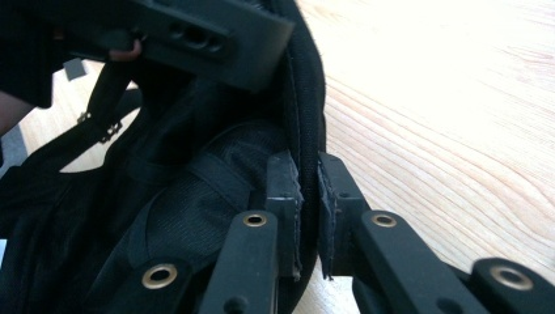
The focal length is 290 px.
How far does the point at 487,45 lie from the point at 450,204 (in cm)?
20.2

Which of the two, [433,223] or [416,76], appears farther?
[416,76]

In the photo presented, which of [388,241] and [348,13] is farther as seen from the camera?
[348,13]

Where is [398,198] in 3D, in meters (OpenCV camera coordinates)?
(0.080, 0.027, 0.186)

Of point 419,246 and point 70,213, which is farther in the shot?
point 70,213

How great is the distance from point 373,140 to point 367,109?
0.119 feet

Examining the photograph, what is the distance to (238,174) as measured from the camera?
0.376 ft

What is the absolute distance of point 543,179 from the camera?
182mm

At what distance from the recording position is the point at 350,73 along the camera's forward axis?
277 mm

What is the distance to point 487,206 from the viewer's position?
0.574 ft

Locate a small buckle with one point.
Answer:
(98, 124)

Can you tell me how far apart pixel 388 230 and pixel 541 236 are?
159 millimetres

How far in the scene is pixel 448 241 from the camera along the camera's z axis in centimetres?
16.5

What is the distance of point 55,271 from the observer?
0.156 metres

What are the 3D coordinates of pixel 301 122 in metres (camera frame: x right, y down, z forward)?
(0.008, -0.011, 0.095)

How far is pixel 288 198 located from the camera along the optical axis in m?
0.077

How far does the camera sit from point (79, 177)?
18.2cm

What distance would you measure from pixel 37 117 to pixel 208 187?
11.31 inches
